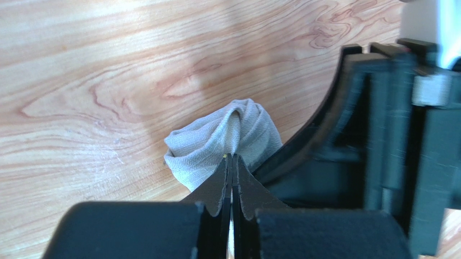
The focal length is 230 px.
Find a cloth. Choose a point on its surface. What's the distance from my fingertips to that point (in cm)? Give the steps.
Where the fingertips would meet: pixel (232, 161), depth ≈ 14.9 cm
Cloth: pixel (236, 130), depth ≈ 15.1 cm
Ahead = object depth - fingertip depth = 15.1 - 14.9 = 0.2 cm
Right of the fingertips ≈ 0.2 cm
Down from the fingertips ≈ -2.0 cm
Straight-line distance = sqrt(ahead^2 + right^2 + down^2) = sqrt(0.2^2 + 0.2^2 + (-2.0)^2) = 2.0 cm
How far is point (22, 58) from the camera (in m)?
0.135
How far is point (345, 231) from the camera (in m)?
0.031
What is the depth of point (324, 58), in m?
0.202
